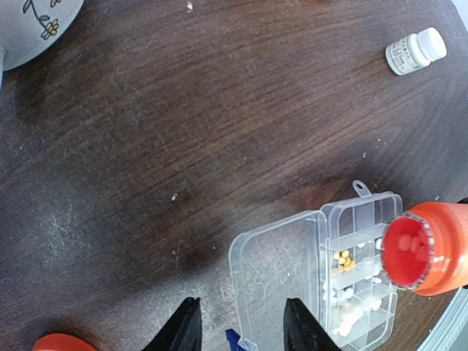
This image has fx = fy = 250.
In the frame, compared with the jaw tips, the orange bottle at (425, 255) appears higher.
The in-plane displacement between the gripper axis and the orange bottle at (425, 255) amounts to 0.084 metres to the right and 0.020 metres up.
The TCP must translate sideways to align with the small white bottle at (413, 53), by 0.135 metres to the right.
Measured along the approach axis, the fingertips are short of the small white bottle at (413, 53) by 0.112 metres.
